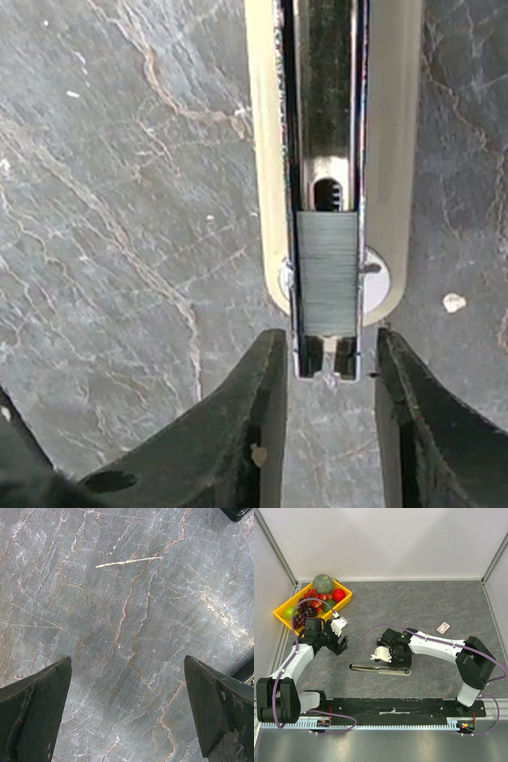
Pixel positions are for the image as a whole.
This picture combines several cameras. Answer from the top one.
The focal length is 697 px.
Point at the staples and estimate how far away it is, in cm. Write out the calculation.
Pixel: (327, 279)
Edge pixels: (296, 276), (359, 276)
Span in the image = 359 - 296 = 63 px
True span: about 1.2 cm
Distance = focal length * true span / span in the image = 697 * 1.2 / 63 = 13.3 cm
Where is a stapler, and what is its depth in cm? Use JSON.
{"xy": [396, 102], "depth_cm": 13.7}
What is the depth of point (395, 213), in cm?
15.2
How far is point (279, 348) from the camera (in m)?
0.140
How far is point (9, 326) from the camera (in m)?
0.212
